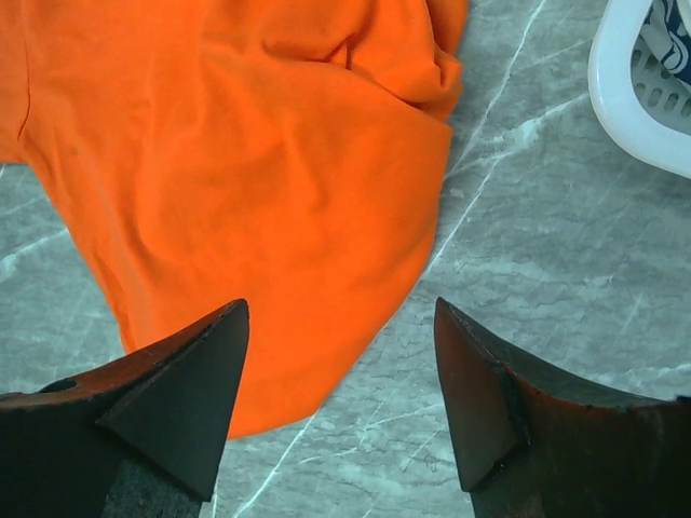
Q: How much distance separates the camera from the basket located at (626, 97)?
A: 15.3 cm
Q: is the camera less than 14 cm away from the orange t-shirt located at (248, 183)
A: no
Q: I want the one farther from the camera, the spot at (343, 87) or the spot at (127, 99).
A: the spot at (127, 99)
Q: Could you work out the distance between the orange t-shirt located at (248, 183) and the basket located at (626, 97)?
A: 19.8 cm
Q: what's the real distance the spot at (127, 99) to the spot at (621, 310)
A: 34.7 cm
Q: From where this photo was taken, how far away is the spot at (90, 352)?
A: 32.3 cm
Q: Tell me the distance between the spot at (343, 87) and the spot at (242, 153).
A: 7.2 cm
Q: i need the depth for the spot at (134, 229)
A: 29.4 cm
